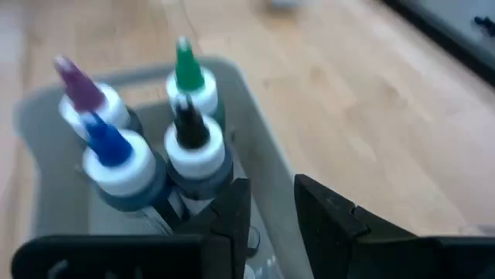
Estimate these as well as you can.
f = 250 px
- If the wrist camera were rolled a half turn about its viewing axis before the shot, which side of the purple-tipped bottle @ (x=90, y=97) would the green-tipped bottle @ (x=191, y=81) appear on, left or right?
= left
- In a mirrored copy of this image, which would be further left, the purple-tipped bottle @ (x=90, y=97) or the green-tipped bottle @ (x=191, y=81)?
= the green-tipped bottle
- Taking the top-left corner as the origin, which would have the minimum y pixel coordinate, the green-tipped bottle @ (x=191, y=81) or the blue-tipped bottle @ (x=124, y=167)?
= the green-tipped bottle
